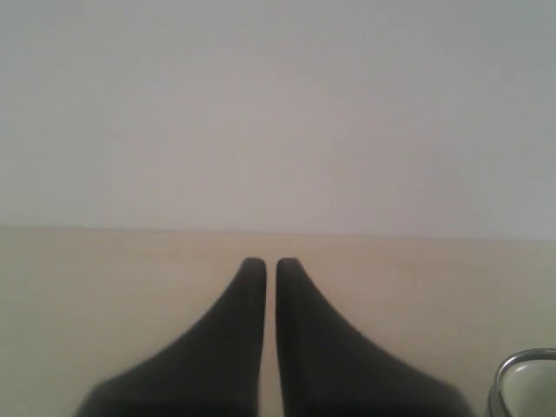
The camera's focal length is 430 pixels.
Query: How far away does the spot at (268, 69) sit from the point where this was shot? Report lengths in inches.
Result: Depth: 24.1 inches.
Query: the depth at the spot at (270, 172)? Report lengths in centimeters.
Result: Close to 67.5 centimeters.
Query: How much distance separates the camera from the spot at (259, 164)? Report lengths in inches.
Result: 26.4 inches, roughly.
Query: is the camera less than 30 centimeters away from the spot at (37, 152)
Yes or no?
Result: No.
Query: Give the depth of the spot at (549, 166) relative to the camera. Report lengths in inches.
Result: Depth: 27.0 inches.
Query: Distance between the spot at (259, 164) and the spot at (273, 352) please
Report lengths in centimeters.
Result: They're about 30.6 centimeters apart.
